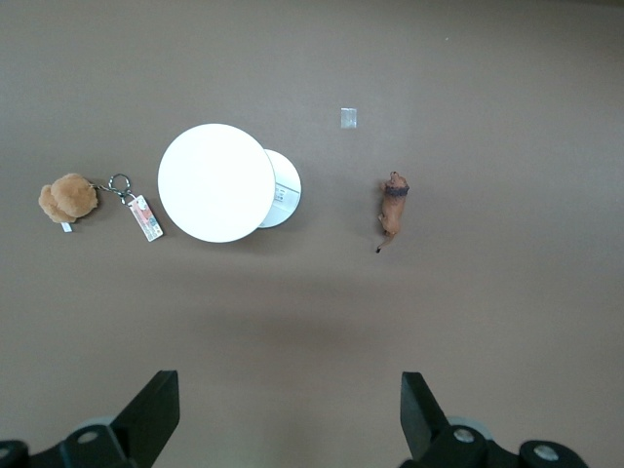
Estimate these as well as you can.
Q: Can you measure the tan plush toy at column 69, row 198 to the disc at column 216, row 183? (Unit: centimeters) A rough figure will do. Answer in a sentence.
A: A straight line from the tan plush toy at column 69, row 198 to the disc at column 216, row 183 would be 31 cm long.
